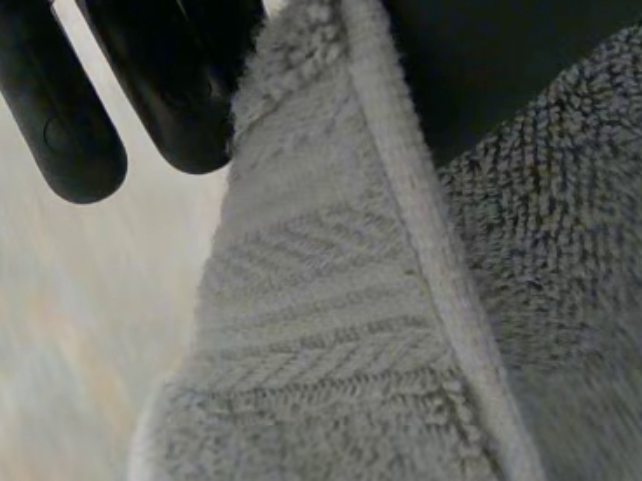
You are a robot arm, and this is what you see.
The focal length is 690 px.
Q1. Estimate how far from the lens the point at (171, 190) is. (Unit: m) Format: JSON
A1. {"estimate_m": 0.599}

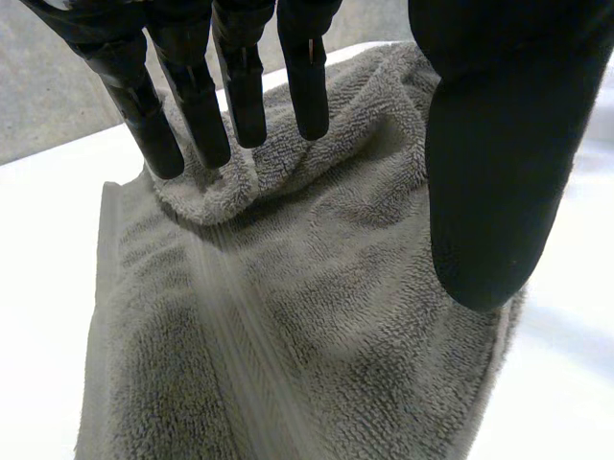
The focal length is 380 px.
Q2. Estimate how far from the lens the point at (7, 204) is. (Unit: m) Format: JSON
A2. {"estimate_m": 0.456}

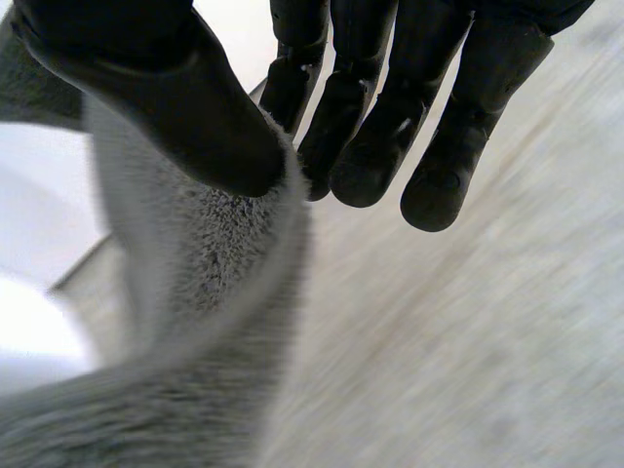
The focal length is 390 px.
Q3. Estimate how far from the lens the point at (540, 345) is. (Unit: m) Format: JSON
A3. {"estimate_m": 0.503}

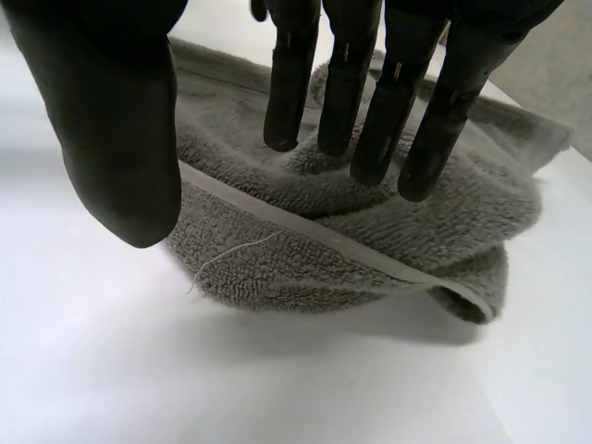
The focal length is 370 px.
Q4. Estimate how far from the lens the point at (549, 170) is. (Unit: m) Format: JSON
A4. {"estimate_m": 0.531}

